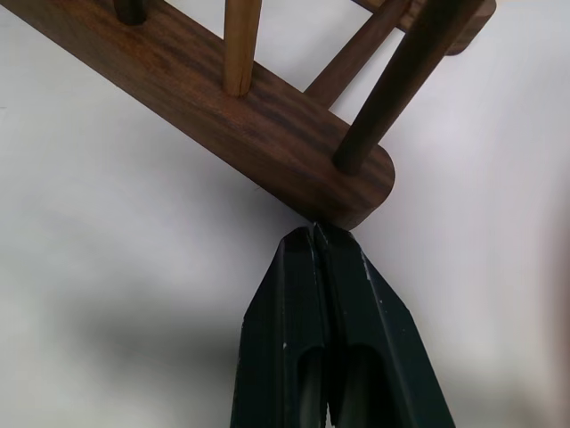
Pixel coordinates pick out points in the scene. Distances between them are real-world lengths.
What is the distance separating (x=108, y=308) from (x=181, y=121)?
0.056 meters

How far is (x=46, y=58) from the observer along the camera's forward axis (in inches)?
4.44

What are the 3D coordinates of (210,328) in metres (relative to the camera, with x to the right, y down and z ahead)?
(-0.018, 0.030, 0.092)

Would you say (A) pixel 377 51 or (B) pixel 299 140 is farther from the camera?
(A) pixel 377 51

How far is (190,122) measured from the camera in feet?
0.336

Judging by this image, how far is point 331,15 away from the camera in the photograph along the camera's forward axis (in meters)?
0.144

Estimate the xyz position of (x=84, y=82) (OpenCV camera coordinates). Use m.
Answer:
(-0.063, -0.042, 0.111)

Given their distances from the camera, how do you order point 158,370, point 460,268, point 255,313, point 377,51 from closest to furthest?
point 255,313 < point 158,370 < point 460,268 < point 377,51

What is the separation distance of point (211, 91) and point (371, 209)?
0.053 m

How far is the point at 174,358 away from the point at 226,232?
3.6cm

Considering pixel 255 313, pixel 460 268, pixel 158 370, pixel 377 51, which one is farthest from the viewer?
pixel 377 51

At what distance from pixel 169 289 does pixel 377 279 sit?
55 millimetres

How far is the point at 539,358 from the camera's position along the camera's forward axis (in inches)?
4.00

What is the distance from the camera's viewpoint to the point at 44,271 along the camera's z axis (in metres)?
0.091

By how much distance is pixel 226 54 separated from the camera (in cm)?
8.6

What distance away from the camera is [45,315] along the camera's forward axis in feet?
0.288

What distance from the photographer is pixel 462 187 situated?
0.385 feet

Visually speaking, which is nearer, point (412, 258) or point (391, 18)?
point (412, 258)

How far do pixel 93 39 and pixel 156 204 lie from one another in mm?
52

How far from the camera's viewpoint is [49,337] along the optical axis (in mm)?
86

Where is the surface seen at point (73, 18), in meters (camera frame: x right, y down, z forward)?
(-0.060, -0.057, 0.101)

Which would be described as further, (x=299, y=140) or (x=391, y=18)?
(x=391, y=18)
